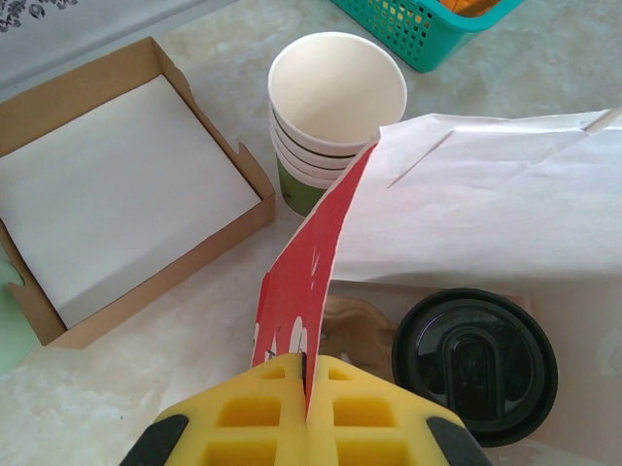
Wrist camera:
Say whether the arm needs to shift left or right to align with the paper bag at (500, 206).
Right
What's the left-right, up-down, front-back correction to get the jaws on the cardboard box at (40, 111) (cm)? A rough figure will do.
25 centimetres left, 2 centimetres up and 30 centimetres forward
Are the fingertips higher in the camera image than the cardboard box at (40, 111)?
No
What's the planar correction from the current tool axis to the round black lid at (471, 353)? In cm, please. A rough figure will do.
9 centimetres right and 8 centimetres down
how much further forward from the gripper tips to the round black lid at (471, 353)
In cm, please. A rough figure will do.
Around 10 centimetres
